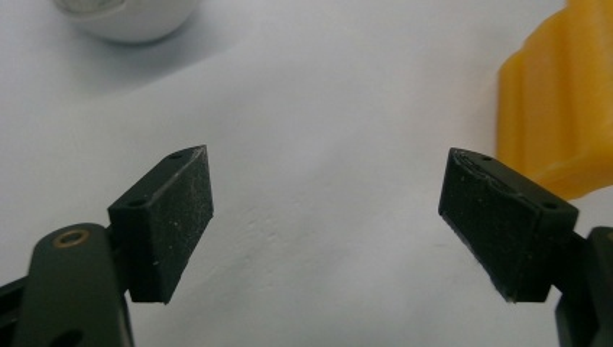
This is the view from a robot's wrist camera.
Operator: Which is nearer to the camera, would you say: pixel (314, 182) or pixel (466, 93)?
Robot: pixel (314, 182)
Operator: Which is nearer to the camera, would you say: pixel (428, 64) or pixel (448, 255)?
Robot: pixel (448, 255)
Operator: What is the depth value of pixel (152, 135)?
Robot: 17.4 centimetres
